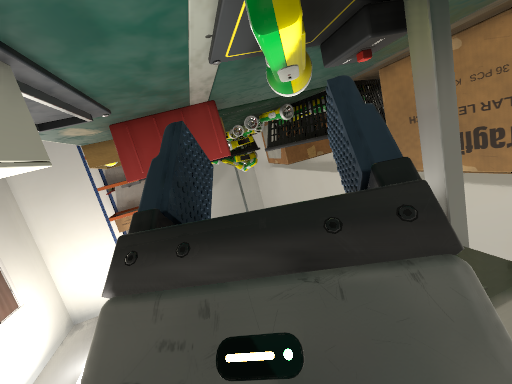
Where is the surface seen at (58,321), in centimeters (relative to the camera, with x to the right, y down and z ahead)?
(-276.5, 181.3, 335.0)

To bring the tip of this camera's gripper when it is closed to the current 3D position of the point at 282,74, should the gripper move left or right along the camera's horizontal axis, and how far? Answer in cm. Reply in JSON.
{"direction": "right", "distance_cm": 2.4}

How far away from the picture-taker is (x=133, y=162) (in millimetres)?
515

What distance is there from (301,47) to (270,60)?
0.086ft

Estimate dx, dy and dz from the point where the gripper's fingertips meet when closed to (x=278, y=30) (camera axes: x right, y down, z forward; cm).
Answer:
(1.2, -6.9, 2.4)

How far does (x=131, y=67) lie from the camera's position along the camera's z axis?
26.3cm

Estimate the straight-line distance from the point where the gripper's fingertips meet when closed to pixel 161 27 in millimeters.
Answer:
155

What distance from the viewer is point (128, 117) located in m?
0.482

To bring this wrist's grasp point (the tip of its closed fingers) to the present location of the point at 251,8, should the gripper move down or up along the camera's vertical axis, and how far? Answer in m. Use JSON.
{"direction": "up", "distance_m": 0.083}

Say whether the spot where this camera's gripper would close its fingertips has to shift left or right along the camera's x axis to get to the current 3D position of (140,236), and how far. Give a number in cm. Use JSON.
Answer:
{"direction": "left", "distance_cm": 4.0}

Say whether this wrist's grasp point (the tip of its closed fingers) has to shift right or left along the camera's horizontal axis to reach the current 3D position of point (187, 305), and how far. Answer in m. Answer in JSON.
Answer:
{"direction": "left", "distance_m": 0.020}

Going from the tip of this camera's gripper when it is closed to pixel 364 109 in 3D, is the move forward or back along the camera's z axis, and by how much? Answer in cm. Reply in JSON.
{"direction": "back", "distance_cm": 3.8}

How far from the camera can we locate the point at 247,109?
2.594 ft

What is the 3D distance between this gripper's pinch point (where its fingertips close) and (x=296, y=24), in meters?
0.079

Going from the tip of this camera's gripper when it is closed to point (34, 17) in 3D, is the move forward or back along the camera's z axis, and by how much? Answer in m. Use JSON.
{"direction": "forward", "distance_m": 0.028}

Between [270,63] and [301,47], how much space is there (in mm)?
29

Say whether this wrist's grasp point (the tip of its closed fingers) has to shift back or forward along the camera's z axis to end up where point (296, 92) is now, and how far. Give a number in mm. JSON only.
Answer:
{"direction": "forward", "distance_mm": 175}

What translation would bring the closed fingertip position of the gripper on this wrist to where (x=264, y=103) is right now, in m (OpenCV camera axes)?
(0.025, -0.247, 0.631)

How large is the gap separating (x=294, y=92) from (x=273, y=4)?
158 mm

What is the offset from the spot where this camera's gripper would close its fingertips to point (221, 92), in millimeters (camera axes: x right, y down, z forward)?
(-71, -165, 349)
